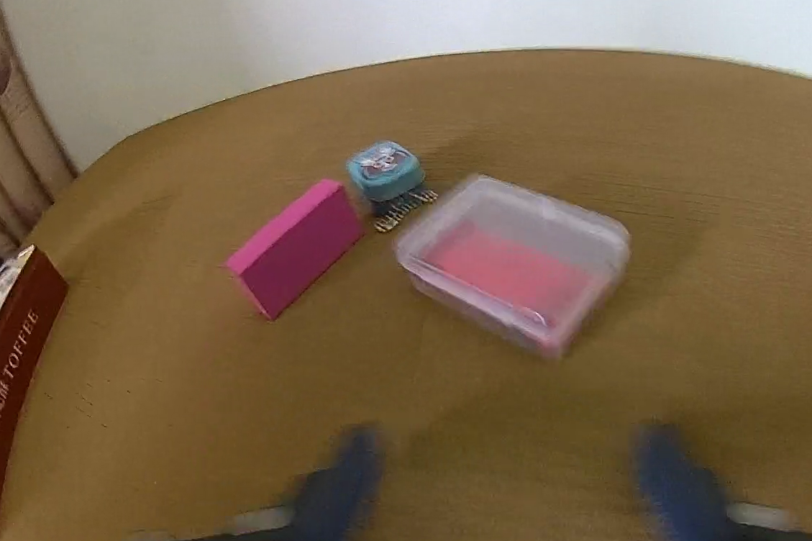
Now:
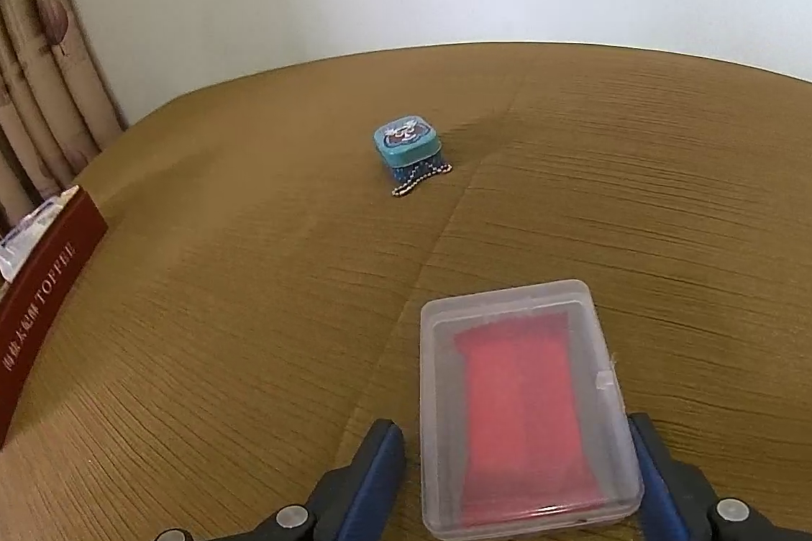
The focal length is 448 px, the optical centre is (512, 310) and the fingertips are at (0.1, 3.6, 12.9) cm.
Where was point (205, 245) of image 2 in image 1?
[174, 305]
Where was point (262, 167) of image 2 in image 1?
[224, 207]
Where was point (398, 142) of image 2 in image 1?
[377, 174]
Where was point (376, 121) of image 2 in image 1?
[344, 148]
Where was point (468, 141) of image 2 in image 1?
[447, 165]
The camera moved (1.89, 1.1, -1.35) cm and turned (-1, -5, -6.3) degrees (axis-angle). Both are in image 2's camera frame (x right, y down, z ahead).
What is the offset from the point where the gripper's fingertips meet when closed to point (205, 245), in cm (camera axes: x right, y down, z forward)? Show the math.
Same point in image 1: (174, 305)
Lens distortion: too large to triangulate
Estimated depth ≈ 20.1 cm
Right of the camera ≈ -16.8 cm
Down from the camera ≈ -3.6 cm
Offset = (right, down, depth) - fingertips = (-16.8, -3.6, 20.1) - (0.1, 3.6, 12.9) = (-16.9, -7.2, 7.2) cm
Between the fingers? no
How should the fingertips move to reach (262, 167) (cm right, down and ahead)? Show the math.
Same point in image 1: (224, 207)
Lens distortion: too large to triangulate
Estimated depth ≈ 24.8 cm
Right of the camera ≈ -16.3 cm
Down from the camera ≈ -9.4 cm
Offset = (right, down, depth) - fingertips = (-16.3, -9.4, 24.8) - (0.1, 3.6, 12.9) = (-16.4, -13.0, 11.9) cm
Between the fingers? no
